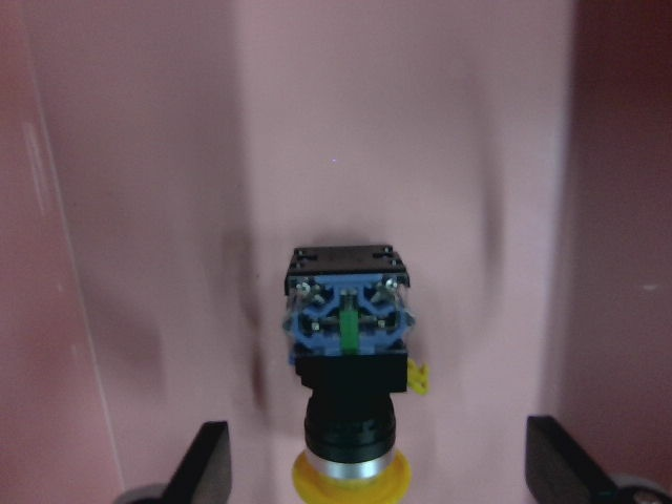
What's the sideways correction so the jaws line up with the button at <345, 361>? In cm, please. About 1.0 centimetres left, I think.
on the wrist cam picture how far up or down is the button at <345, 361> from where the fingers aim
In cm, please. Go 3.0 centimetres up.
